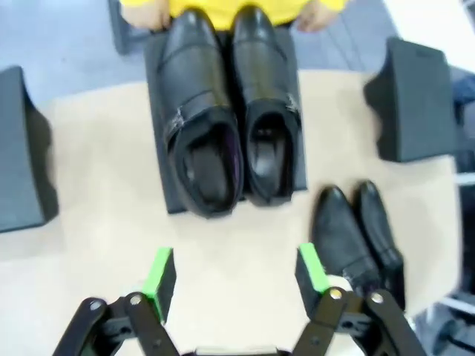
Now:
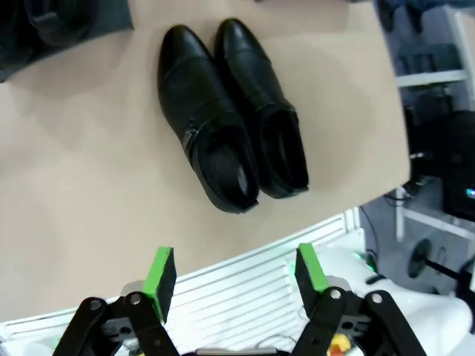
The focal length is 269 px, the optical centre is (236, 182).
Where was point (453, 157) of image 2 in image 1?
out of view
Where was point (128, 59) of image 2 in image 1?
[285, 206]
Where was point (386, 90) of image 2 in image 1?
[449, 220]
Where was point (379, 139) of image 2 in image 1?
[441, 260]
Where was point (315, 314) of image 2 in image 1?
on the gripper
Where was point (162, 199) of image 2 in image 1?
[298, 318]
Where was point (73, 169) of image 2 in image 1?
[229, 294]
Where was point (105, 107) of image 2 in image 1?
[264, 246]
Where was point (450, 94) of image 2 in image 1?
out of view
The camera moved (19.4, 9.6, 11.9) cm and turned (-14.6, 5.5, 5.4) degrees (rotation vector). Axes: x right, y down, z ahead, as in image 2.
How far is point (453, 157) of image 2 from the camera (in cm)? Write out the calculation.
Match in image 1: out of view, so can't triangulate
Depth ~ 114.1 cm
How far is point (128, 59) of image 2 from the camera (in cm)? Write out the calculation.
Match in image 1: (285, 206)
Lens distortion: too large to triangulate
Depth ~ 34.1 cm
